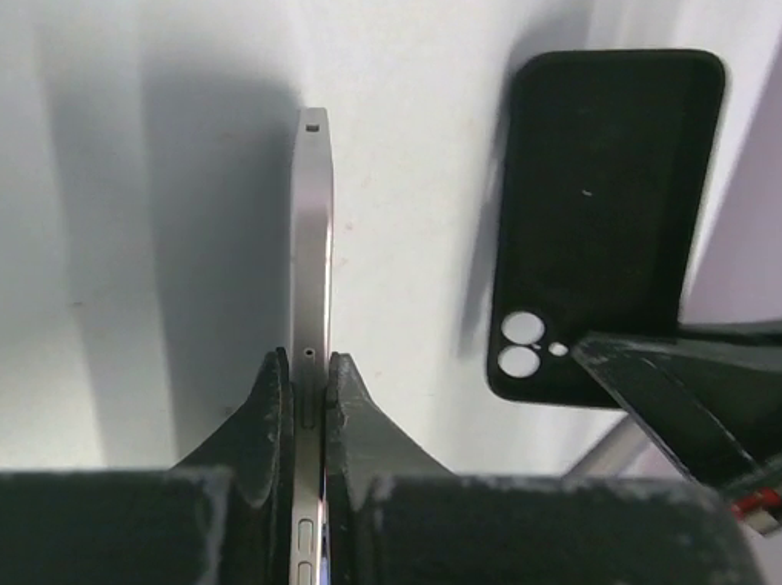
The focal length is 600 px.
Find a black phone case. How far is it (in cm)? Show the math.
Location: (612, 128)
Endpoints: (587, 406), (620, 51)
Apparent size = √((620 − 587)² + (406 − 51)²) = 357 px
True size ≈ 15.1 cm
Depth = focal length × true size ÷ apparent size = 600 × 15.1 ÷ 357 = 25.4 cm
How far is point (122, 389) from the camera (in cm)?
15.9
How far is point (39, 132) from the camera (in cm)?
12.1
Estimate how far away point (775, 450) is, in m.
0.232
